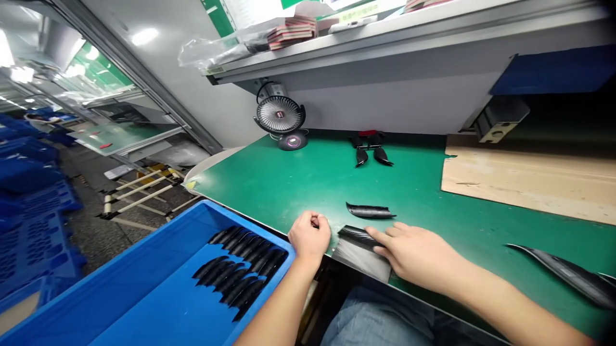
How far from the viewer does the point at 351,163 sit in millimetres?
524

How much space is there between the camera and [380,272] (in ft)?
0.87

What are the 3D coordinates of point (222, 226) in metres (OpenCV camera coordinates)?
(-0.358, 0.278, 0.599)

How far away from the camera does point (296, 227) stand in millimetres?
312

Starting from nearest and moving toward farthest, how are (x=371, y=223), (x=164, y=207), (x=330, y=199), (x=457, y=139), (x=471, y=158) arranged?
(x=371, y=223), (x=330, y=199), (x=471, y=158), (x=457, y=139), (x=164, y=207)

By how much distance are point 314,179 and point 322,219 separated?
0.660ft

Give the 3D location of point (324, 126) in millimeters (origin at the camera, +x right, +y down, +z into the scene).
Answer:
(51, -312, 778)

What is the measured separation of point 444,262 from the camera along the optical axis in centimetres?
20.5

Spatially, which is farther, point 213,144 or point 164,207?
point 164,207

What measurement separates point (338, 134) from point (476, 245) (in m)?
0.64

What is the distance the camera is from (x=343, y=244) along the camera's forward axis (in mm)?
306

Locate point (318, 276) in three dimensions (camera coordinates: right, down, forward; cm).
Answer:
(1.5, 45.9, 51.0)

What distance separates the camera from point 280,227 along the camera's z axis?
0.38 m

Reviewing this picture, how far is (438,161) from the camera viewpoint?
465mm

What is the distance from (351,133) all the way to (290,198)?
497mm

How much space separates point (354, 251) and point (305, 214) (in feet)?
0.43

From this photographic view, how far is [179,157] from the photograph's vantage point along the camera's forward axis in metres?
1.98

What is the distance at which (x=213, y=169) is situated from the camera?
68.7 centimetres

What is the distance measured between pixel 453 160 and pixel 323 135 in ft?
1.68

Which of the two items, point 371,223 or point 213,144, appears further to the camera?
point 213,144

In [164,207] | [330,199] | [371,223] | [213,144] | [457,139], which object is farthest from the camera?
[164,207]

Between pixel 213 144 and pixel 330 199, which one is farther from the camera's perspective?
pixel 213 144

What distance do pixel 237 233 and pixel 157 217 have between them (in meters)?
2.08
